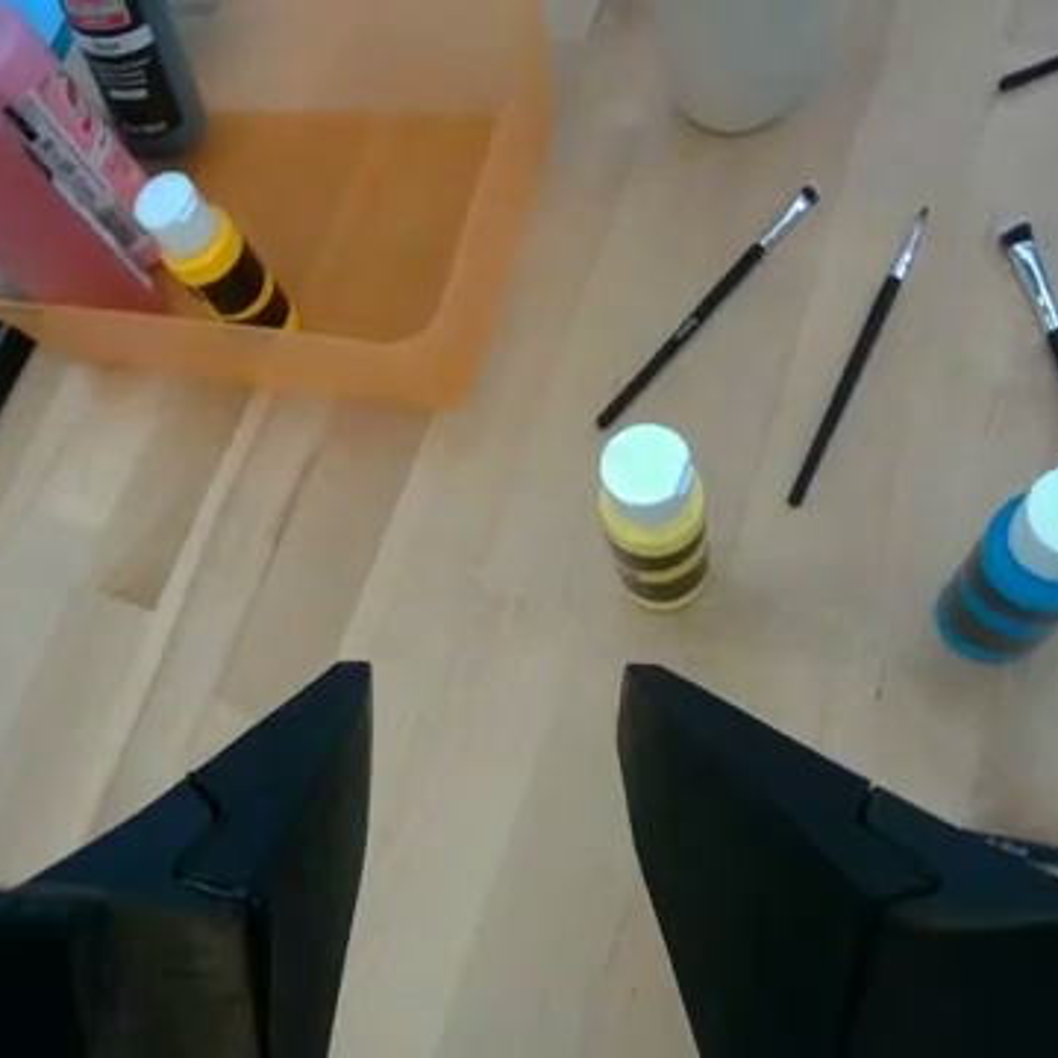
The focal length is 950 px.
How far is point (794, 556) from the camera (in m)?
0.358
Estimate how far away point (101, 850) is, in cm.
6.4
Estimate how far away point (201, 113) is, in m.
0.504
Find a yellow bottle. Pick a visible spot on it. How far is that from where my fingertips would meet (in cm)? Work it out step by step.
Where the fingertips would meet: at (494, 704), depth: about 11.0 cm
Yellow bottle: at (653, 518), depth: about 28.8 cm
Forward = object depth - fingertip depth = 28.8 - 11.0 = 17.8 cm
Right of the fingertips: about 6.5 cm
Down from the fingertips: about -2.5 cm
Distance = sqrt(forward^2 + right^2 + down^2) = sqrt(17.8^2 + 6.5^2 + (-2.5)^2) = 19.1 cm
